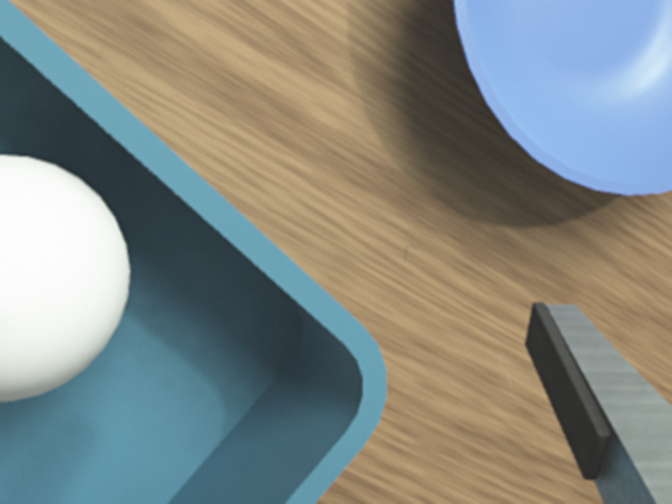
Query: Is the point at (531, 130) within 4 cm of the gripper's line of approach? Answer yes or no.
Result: No
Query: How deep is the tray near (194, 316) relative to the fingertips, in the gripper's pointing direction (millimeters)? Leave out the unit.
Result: 79
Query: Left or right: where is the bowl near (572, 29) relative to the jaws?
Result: right
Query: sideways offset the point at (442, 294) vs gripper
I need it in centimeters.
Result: right: 6.6
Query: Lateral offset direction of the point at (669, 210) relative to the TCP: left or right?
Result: right
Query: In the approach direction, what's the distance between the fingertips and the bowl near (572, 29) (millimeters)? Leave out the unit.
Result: 137
